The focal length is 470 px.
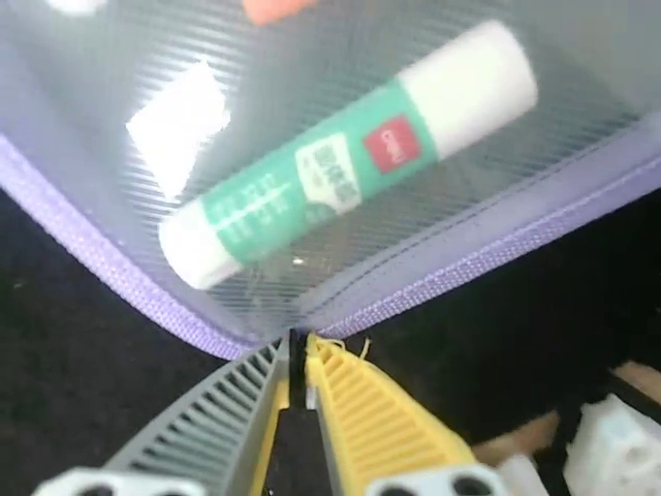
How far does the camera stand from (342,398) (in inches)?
4.66

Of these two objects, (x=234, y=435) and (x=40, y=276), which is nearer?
(x=234, y=435)

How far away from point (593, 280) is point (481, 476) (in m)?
0.091

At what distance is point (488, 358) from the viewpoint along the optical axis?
15.9 centimetres

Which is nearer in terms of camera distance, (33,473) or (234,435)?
(234,435)

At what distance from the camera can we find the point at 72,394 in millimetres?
167

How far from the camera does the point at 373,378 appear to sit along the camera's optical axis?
0.123m

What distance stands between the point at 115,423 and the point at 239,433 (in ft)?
0.309

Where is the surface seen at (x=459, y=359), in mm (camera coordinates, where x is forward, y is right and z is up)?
(159, 47, -39)

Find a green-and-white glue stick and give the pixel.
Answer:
[341, 155]

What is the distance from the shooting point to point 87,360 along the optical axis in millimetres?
161

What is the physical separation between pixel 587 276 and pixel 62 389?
0.180m

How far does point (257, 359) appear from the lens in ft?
0.427

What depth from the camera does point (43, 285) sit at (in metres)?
0.150

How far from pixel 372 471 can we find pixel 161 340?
9.1cm

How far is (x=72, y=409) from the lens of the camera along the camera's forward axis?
17.0 centimetres

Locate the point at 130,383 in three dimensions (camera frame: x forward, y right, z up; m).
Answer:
(0.165, -0.066, -0.049)
